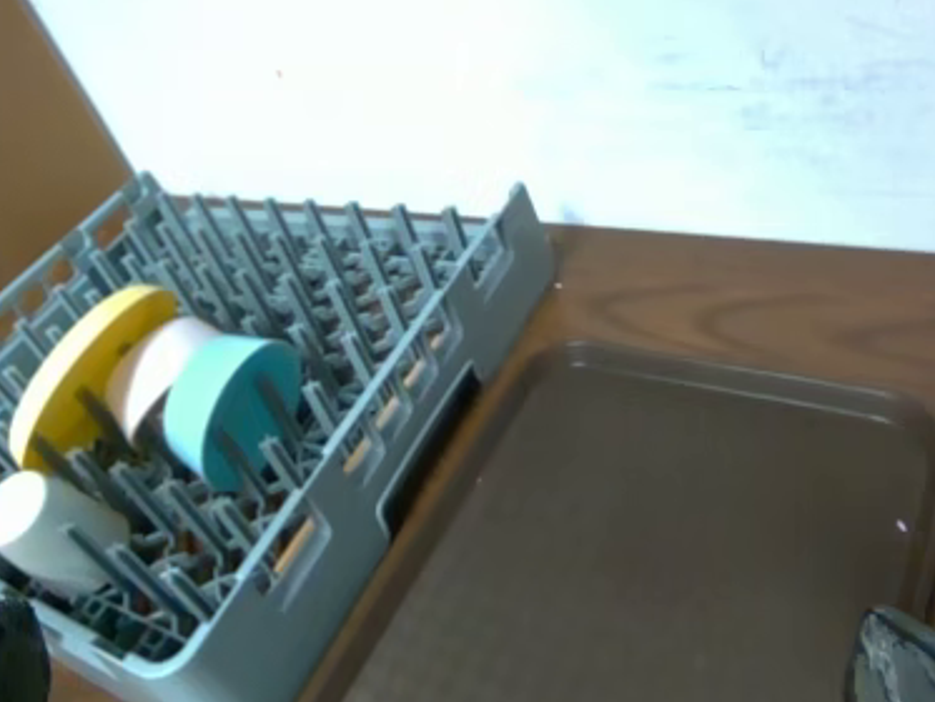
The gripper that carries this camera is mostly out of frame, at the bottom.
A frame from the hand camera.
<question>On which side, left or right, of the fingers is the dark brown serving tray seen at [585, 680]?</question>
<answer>Right</answer>
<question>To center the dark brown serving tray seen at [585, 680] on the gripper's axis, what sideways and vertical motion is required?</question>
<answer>83 mm to the right, then 277 mm down</answer>
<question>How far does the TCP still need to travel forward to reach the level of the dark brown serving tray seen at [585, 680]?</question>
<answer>277 mm</answer>
